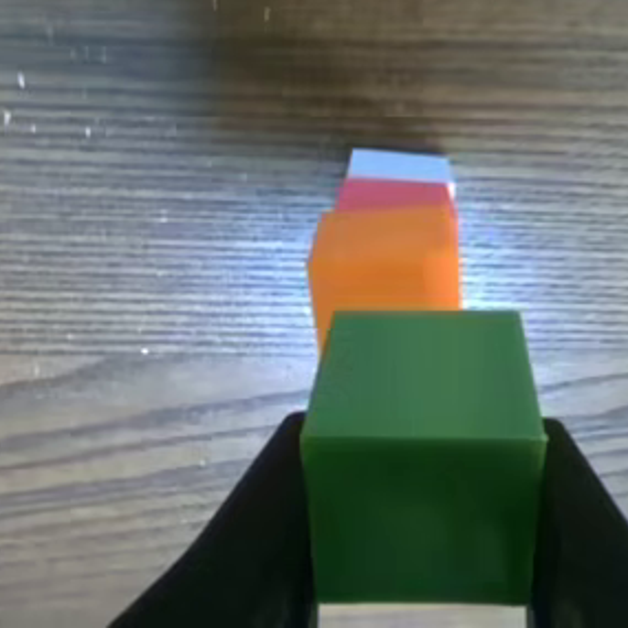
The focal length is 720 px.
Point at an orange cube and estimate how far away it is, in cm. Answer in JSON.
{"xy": [386, 261], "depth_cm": 13.2}
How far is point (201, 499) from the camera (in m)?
0.23
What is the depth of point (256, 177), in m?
0.20
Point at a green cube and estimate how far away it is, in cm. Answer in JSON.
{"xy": [426, 432], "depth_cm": 8.1}
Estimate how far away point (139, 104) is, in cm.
18.8
